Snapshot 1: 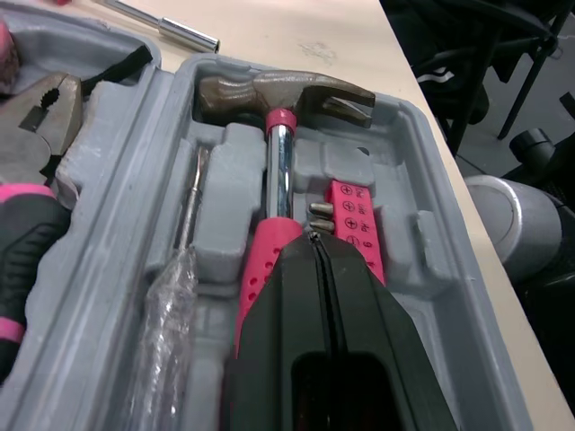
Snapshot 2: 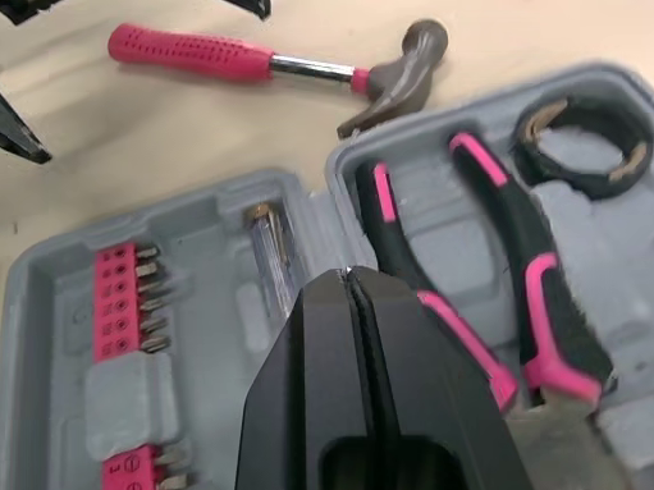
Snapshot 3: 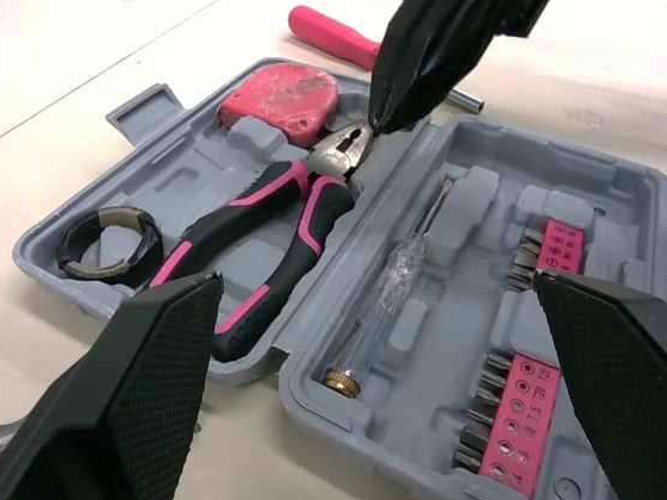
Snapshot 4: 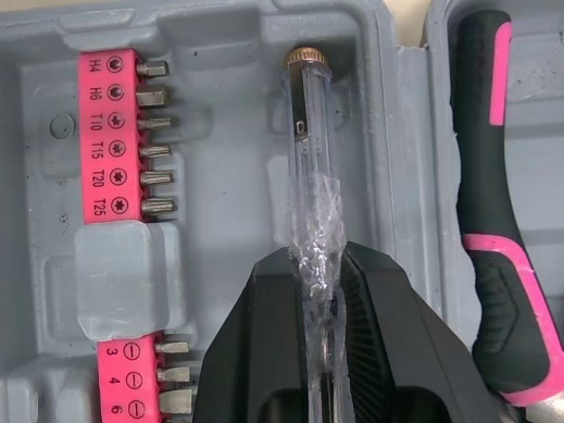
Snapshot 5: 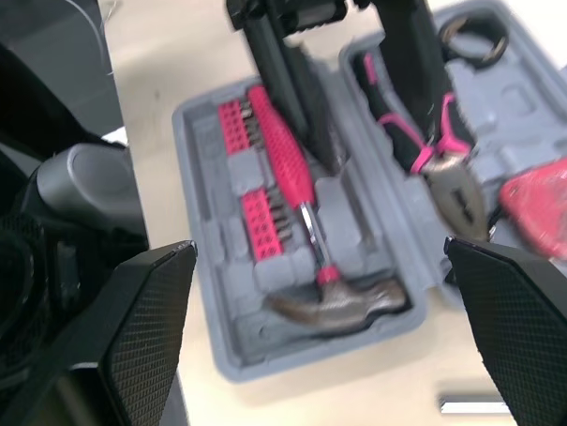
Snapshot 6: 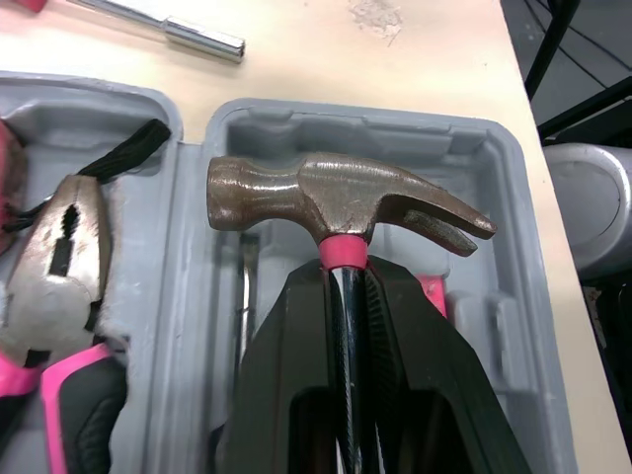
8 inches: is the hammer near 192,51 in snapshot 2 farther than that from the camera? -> yes
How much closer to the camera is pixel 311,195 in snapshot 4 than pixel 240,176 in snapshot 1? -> 1.0 inches
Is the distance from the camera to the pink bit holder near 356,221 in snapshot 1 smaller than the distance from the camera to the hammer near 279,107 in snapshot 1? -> yes
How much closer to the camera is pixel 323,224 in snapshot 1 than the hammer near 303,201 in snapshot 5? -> 4.2 inches
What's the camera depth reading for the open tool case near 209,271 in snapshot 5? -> 8.8 inches
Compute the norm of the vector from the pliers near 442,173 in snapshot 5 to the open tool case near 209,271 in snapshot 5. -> 6.0 inches
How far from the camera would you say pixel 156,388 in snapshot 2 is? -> 6.3 inches
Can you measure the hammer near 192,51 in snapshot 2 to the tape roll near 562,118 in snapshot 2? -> 7.0 inches
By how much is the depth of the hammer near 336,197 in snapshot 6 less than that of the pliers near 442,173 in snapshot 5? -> 4.9 inches
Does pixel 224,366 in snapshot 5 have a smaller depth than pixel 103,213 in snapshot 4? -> no
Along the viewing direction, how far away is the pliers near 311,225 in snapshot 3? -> 8.0 inches
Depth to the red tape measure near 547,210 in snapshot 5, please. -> 7.9 inches
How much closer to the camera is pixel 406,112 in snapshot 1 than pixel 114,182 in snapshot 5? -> 8.8 inches
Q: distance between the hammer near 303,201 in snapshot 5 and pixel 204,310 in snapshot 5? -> 3.4 inches
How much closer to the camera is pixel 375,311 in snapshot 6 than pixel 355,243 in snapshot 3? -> 4.7 inches
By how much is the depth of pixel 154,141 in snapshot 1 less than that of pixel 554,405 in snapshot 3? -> 1.0 inches
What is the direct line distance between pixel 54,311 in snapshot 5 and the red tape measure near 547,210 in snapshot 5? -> 13.5 inches
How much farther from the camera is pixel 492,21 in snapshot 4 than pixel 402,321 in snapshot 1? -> 1.9 inches
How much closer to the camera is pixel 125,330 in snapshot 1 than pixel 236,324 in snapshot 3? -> 3.2 inches
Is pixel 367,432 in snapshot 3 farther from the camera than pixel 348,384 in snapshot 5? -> no
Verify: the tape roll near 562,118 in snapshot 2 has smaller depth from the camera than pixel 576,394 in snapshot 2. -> no
